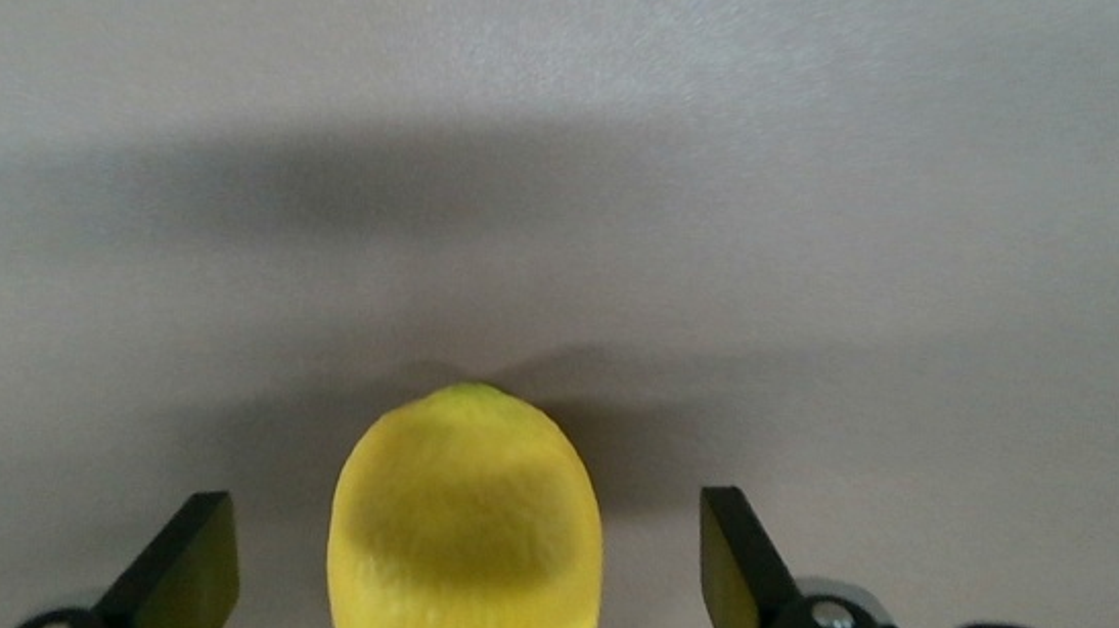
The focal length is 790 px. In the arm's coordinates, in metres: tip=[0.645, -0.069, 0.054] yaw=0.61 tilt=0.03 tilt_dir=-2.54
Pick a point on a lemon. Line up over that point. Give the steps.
Lemon: at (465, 543)
Going straight down, the gripper lands at: (470, 502)
Error right in the picture ≈ 0.000 m
Error up in the picture ≈ -0.005 m
Picture right, in the arm's axes = (cos(yaw), sin(yaw)) = (cos(0.61), sin(0.61)) = (0.820, 0.573)
Picture up, in the arm's axes = (-sin(yaw), cos(yaw)) = (-0.573, 0.820)
Move = error right × picture right + error up × picture up = 0.000 × (0.820, 0.573) + (-0.005) × (-0.573, 0.820) = (0.003, -0.004) m
Target = tip + move = (0.645, -0.069) + (0.003, -0.004) = (0.648, -0.073) m
Length of the move = √(0.003² + (-0.004)²) = 0.005 m
Already lined up (within 0.02 m)? 0.005 < 0.02, so yes
